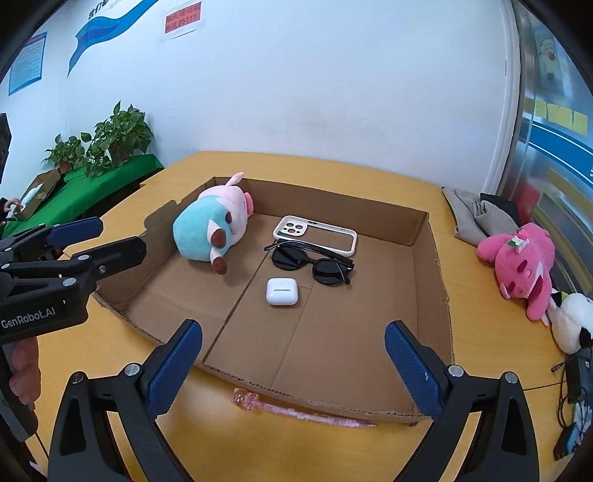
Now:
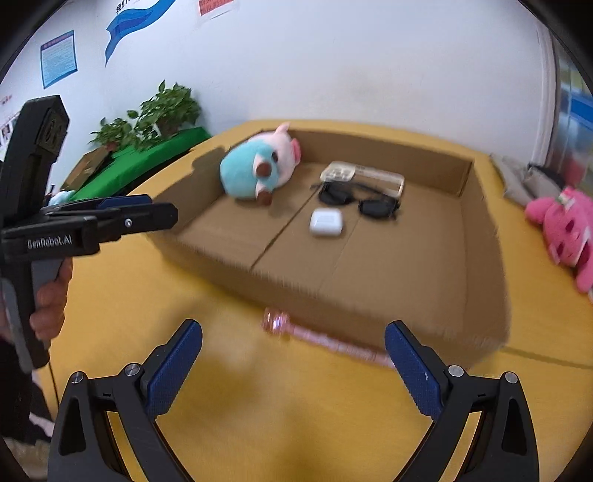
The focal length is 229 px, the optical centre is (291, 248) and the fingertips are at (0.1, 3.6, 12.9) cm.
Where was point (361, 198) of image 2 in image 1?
[315, 259]
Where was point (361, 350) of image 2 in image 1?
[325, 418]
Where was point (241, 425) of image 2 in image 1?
out of view
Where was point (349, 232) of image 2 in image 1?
[304, 300]
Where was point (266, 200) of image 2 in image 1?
[222, 269]
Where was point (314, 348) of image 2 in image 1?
[283, 419]
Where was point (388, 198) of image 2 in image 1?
[341, 260]
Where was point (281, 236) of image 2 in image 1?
[239, 306]
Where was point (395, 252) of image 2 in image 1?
[349, 319]
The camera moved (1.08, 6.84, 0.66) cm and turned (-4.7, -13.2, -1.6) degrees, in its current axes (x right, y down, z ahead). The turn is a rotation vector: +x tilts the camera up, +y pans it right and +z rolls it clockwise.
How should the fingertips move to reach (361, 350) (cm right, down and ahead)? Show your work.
In image 1: (325, 418)
Lens distortion: too large to triangulate
Depth ~ 17.6 cm
Right of the camera ~ 6.0 cm
Down from the camera ~ 8.7 cm
From the fingertips = (right, down, depth) - fingertips = (6.0, 8.7, 17.6) - (0.1, 3.6, 12.9) = (5.9, 5.1, 4.7) cm
Would the fingertips close on that exact spot? no
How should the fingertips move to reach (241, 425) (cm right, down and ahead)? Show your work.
In image 1: out of view, so can't triangulate
Depth ~ 14.4 cm
Right of the camera ~ -4.2 cm
Down from the camera ~ 14.6 cm
From the fingertips = (right, down, depth) - fingertips = (-4.2, 14.6, 14.4) - (0.1, 3.6, 12.9) = (-4.3, 11.0, 1.5) cm
Would the fingertips close on that exact spot? no
